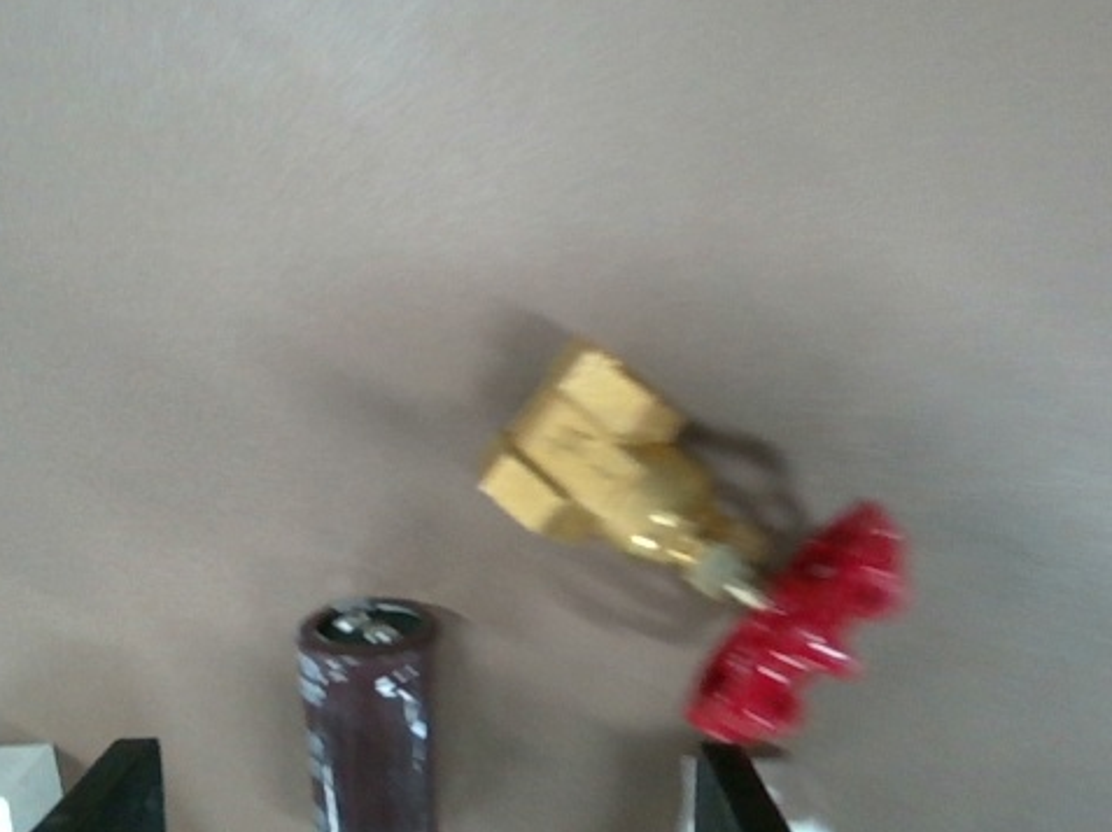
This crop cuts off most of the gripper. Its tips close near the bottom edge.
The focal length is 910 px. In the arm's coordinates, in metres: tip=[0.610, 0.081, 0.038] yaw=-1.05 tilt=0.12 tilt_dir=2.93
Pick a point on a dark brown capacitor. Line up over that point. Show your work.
Dark brown capacitor: at (367, 649)
Where the gripper would land: (454, 692)
Offset right in the picture ≈ -0.014 m
Offset up in the picture ≈ 0.020 m
Picture right, in the arm's axes = (cos(yaw), sin(yaw)) = (cos(-1.05), sin(-1.05)) = (0.498, -0.867)
Picture up, in the arm's axes = (-sin(yaw), cos(yaw)) = (0.867, 0.498)
Move = offset right * picture right + offset up * picture up = -0.014 * (0.498, -0.867) + 0.020 * (0.867, 0.498) = (0.010, 0.022) m
New position = tip + move = (0.610, 0.081) + (0.010, 0.022) = (0.620, 0.103) m
Length of the move = sqrt(0.010^2 + 0.022^2) = 0.024 m
Lined up to begin with (within 0.02 m)? 0.024 >= 0.02, so no
